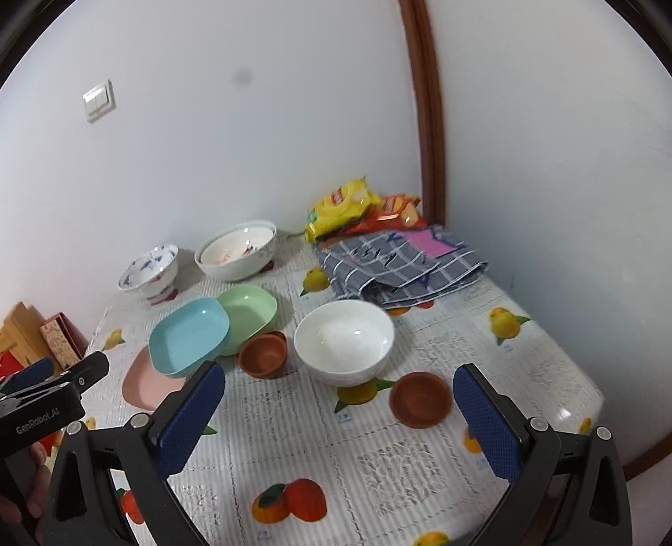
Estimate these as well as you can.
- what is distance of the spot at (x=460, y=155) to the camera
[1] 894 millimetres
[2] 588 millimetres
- 2
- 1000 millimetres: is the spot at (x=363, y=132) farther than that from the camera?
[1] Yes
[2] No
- 2
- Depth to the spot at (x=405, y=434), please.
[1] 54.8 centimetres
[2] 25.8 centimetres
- 2
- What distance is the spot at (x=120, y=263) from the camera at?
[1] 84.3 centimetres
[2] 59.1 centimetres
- 2
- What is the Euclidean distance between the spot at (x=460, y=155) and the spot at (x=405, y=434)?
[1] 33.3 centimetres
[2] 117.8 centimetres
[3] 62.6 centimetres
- 3
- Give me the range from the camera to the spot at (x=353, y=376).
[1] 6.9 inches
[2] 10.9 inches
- 2
